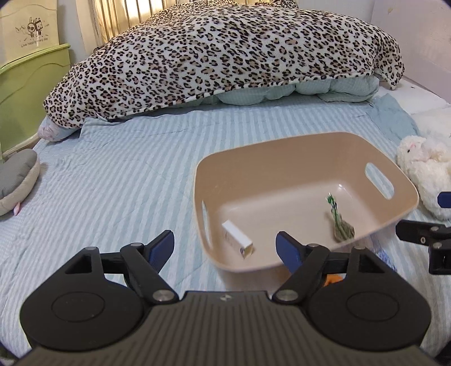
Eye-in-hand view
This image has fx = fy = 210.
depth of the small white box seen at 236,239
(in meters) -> Maybe 0.302 meters.
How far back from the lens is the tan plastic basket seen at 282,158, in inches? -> 13.7 inches or so.
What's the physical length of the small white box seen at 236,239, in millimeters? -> It measures roughly 65 millimeters.
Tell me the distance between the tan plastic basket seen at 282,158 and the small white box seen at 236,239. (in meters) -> Roughly 0.157 meters in a straight line.
